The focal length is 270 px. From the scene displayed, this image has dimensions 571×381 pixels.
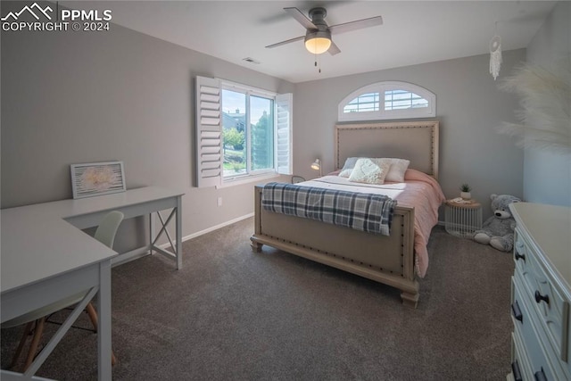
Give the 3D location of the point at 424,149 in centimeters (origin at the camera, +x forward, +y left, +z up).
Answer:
(397, -200, 59)

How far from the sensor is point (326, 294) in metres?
2.27

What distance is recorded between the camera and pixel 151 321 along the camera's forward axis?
1.93 metres

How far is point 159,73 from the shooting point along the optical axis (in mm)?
3062

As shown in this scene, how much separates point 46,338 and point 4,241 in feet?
2.52

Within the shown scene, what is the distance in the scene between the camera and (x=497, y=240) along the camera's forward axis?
316 centimetres

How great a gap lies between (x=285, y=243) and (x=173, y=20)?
2.41 m

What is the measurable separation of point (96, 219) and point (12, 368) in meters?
0.96

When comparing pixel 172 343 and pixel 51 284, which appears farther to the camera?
pixel 172 343

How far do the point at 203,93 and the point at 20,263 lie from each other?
9.15ft

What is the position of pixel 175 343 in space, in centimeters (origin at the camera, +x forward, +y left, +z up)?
(173, 69, -96)

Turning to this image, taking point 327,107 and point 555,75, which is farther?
point 327,107

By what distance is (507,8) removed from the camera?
2.36 metres

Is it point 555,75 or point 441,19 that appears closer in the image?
point 555,75

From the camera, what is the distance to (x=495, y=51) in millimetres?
2500

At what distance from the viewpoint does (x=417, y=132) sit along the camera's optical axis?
3.99 metres

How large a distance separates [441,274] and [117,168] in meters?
3.31

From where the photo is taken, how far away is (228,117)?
4.13m

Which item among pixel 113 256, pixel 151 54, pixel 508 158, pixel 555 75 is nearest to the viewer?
pixel 555 75

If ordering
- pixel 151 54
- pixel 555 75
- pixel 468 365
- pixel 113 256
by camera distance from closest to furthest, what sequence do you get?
pixel 555 75
pixel 113 256
pixel 468 365
pixel 151 54

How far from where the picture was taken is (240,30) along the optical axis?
2805mm

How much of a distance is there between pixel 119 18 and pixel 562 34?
3.81m

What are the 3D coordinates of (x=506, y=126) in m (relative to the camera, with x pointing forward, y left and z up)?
(1.05, -0.84, 0.24)
